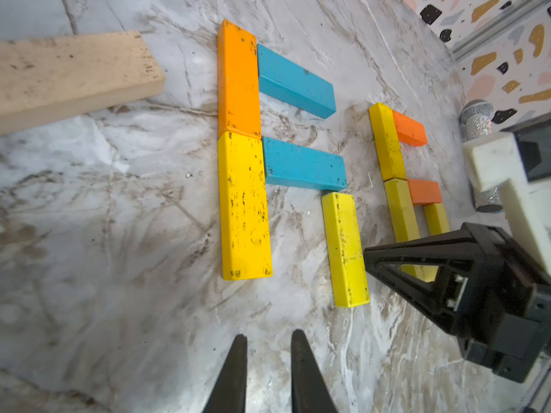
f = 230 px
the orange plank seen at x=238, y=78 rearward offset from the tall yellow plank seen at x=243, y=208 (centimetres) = 2.3
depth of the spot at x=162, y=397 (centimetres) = 11.0
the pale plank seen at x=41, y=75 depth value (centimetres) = 10.0
